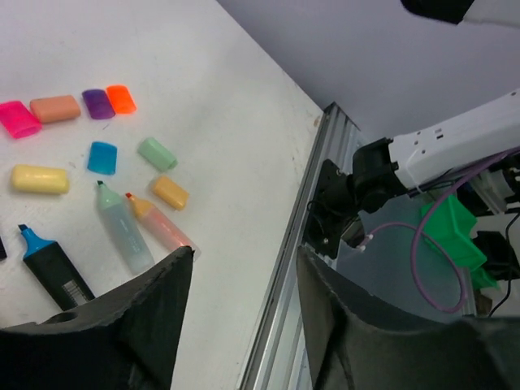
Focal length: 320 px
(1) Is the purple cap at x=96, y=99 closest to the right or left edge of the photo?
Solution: Left.
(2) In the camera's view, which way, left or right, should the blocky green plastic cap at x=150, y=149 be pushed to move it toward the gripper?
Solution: Right.
